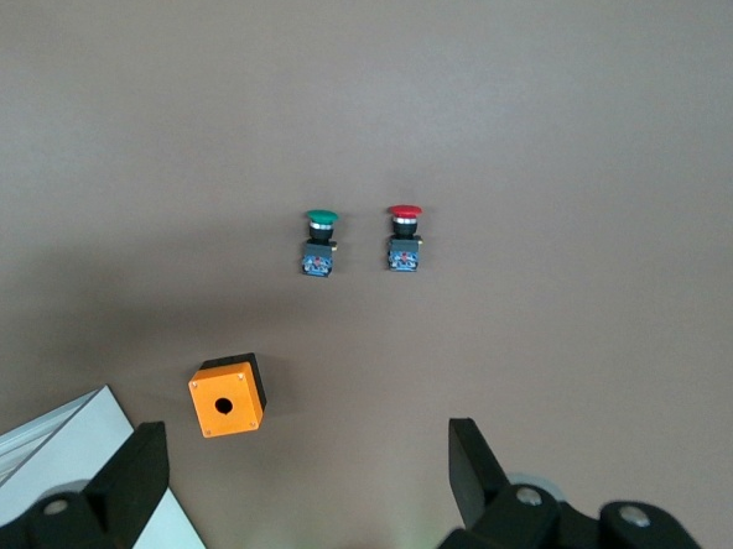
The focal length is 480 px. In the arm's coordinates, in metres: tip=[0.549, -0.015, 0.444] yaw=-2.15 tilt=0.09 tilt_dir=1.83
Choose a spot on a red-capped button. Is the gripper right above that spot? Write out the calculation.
Red-capped button: at (406, 212)
Going straight down, the gripper lands at: (348, 236)
Error right in the image ≈ 0.072 m
Error up in the image ≈ 0.033 m
Image right, in the arm's axes = (cos(yaw), sin(yaw)) = (cos(-2.15), sin(-2.15)) = (-0.547, -0.837)
Image up, in the arm's axes = (-sin(yaw), cos(yaw)) = (0.837, -0.547)
Move = error right × image right + error up × image up = 0.072 × (-0.547, -0.837) + 0.033 × (0.837, -0.547) = (-0.012, -0.078) m
Goal = tip + move = (0.549, -0.015) + (-0.012, -0.078) = (0.537, -0.093) m
Distance to move = √((-0.012)² + (-0.078)²) = 0.079 m
Lined up (within 0.02 m)? 0.079 ≥ 0.02, so no
